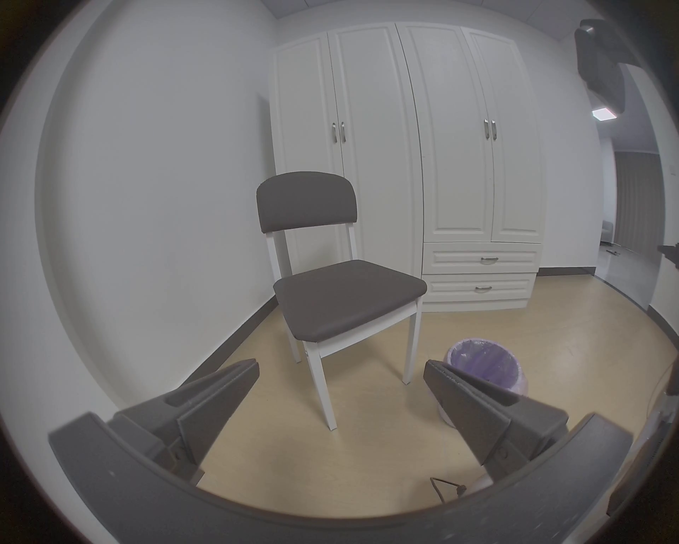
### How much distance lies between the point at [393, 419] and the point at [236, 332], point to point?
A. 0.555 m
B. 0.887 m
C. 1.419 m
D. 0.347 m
B. 0.887 m

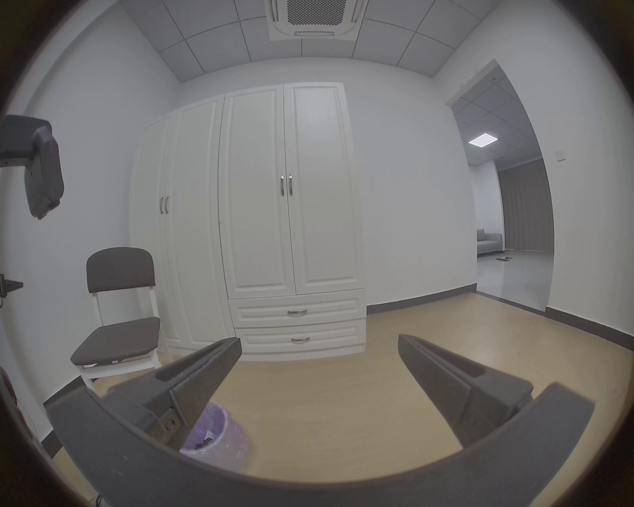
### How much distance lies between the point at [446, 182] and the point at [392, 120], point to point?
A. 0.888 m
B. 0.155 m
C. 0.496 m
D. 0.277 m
A. 0.888 m

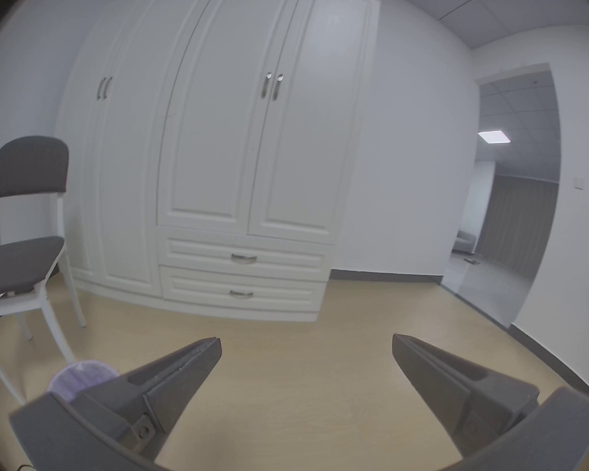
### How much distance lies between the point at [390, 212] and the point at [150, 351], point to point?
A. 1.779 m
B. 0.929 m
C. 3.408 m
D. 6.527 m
A. 1.779 m

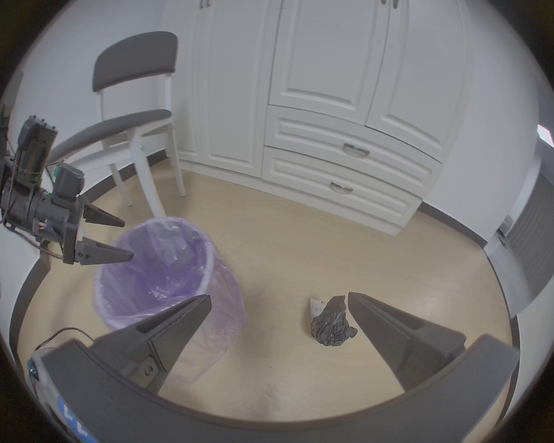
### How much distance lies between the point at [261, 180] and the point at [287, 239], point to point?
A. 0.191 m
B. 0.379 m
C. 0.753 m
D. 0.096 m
B. 0.379 m

